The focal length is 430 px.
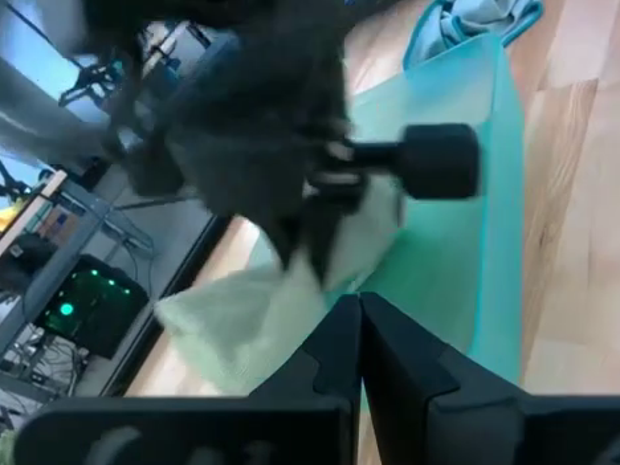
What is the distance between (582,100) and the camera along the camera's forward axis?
11.62 inches

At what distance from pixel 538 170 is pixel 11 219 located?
2.994m

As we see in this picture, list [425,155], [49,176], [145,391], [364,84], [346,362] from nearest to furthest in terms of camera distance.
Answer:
[346,362]
[425,155]
[145,391]
[364,84]
[49,176]

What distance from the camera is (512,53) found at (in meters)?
0.381

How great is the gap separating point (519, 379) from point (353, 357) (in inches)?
7.18

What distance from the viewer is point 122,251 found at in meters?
3.048

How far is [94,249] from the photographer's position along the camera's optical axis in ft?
9.432

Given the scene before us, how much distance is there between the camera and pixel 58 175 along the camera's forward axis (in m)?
2.639

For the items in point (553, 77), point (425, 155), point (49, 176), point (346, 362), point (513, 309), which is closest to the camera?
point (346, 362)

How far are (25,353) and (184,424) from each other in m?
3.186

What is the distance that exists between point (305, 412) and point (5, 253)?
3.196 m

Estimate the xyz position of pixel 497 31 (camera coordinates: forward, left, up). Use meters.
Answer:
(0.399, -0.176, 0.189)

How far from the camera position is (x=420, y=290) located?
28.7 cm

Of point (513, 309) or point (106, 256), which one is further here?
point (106, 256)

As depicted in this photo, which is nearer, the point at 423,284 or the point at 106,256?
the point at 423,284

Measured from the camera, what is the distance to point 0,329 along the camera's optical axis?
245.9 cm

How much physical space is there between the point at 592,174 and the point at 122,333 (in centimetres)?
278.3

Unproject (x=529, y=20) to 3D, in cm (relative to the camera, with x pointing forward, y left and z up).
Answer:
(38.4, -19.8, 19.2)

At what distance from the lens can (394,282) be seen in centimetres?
30.7

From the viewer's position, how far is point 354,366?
68mm

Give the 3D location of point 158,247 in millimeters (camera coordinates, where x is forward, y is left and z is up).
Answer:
(3080, 1084, -105)

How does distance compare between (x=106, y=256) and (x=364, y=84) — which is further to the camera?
(x=106, y=256)

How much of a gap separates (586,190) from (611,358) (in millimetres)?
105
